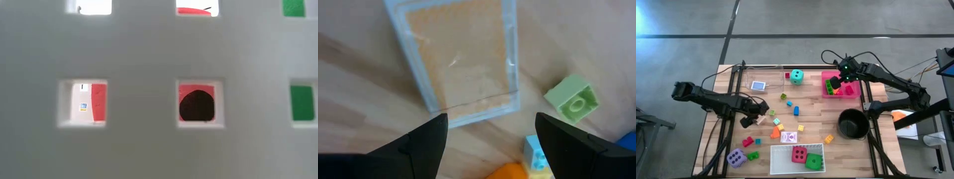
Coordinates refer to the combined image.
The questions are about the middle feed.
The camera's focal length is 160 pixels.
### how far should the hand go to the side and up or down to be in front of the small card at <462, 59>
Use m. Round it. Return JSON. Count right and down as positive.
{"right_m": -0.02, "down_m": -0.04}

